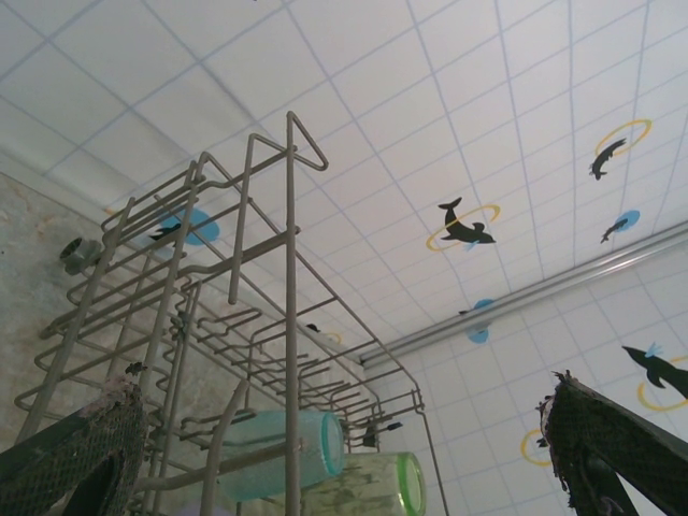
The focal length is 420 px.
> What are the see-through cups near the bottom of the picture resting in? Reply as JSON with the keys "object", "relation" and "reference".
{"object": "see-through cups", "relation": "in", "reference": "wire rack"}
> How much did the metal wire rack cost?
The photo doesn't show what the rack cost, so I can't tell.
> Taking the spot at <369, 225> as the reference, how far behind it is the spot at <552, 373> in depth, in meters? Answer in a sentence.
The spot at <552, 373> is farther from the camera than the spot at <369, 225> by 0.240 metres.
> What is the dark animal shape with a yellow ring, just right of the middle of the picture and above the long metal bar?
It is a picture of a dolphin on the tiled surface.
